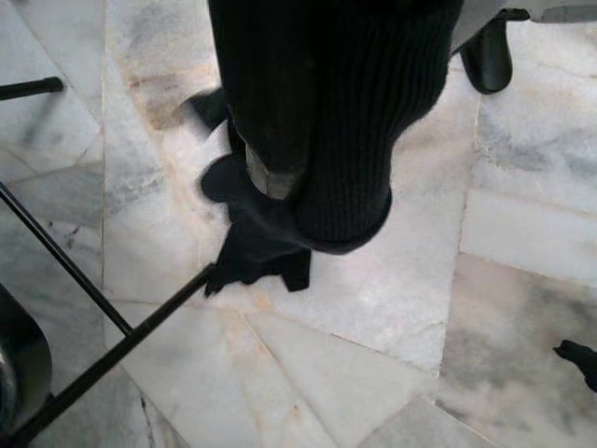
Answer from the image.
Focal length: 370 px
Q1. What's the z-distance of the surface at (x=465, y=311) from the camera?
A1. 25.6 inches

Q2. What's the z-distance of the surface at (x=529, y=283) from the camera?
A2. 25.1 inches

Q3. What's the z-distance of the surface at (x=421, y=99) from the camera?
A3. 3.0 inches

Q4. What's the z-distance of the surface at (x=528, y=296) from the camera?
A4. 25.2 inches

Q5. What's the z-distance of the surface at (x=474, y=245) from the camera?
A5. 25.0 inches

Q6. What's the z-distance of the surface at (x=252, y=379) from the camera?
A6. 27.0 inches

